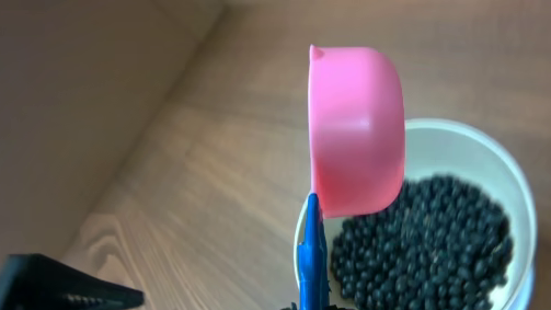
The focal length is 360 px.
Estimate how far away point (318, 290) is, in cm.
8.4
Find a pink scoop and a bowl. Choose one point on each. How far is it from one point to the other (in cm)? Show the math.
Pink scoop: pixel (355, 94), depth ≈ 12.5 cm
Bowl: pixel (450, 148), depth ≈ 26.0 cm
Gap in the image plane ≈ 8.3 cm
Depth gap = 26.0 − 12.5 = 13.5 cm
Straight-line distance = √(gap in the image plane² + depth gap²) = √(8.3² + 13.5²) = 15.8 cm
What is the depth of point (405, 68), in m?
0.44
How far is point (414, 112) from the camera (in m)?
0.40
